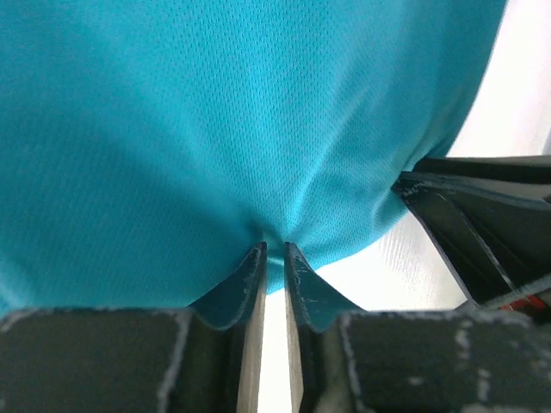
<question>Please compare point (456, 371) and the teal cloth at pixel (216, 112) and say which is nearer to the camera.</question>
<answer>point (456, 371)</answer>
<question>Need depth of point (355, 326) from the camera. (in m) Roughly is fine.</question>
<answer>0.03 metres</answer>
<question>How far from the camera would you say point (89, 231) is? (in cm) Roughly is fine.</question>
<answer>10 centimetres</answer>
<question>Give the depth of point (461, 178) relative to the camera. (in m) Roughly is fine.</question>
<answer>0.16 metres</answer>
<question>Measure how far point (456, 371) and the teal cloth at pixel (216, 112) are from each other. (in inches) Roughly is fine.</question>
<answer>4 inches</answer>
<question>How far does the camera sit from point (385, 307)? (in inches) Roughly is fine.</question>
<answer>10 inches</answer>
